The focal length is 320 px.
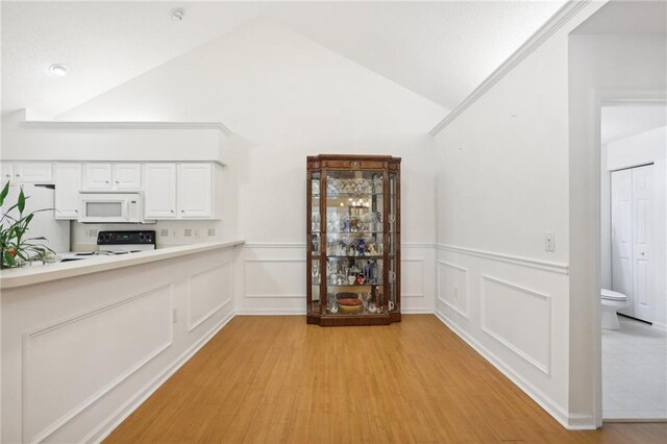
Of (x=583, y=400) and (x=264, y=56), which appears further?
(x=264, y=56)

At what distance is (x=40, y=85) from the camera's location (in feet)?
12.5

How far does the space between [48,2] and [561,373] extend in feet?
16.6

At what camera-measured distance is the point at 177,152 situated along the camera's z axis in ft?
13.2

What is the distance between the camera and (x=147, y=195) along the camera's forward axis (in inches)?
159

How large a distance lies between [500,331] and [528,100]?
1846 mm

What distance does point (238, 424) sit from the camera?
77.2 inches

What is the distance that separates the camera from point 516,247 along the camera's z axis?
2512 mm

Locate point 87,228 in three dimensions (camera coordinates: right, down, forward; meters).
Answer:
(-3.24, 0.09, 4.25)

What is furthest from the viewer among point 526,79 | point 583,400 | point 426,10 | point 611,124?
point 611,124

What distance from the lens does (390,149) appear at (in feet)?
14.6

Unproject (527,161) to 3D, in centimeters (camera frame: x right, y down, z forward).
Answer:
(143, -45, 238)

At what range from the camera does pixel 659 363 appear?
2811 mm

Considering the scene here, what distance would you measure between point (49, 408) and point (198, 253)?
1759mm

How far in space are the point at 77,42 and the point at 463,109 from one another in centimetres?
411

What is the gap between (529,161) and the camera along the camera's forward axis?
7.73 ft

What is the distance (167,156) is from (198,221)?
0.89 m

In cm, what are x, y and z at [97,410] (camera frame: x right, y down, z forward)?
(-131, 105, 180)

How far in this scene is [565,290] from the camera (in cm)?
201

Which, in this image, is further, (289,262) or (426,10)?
(289,262)

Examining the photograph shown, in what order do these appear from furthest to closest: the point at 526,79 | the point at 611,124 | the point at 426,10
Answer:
the point at 611,124 > the point at 426,10 > the point at 526,79

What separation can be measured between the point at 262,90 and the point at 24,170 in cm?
307
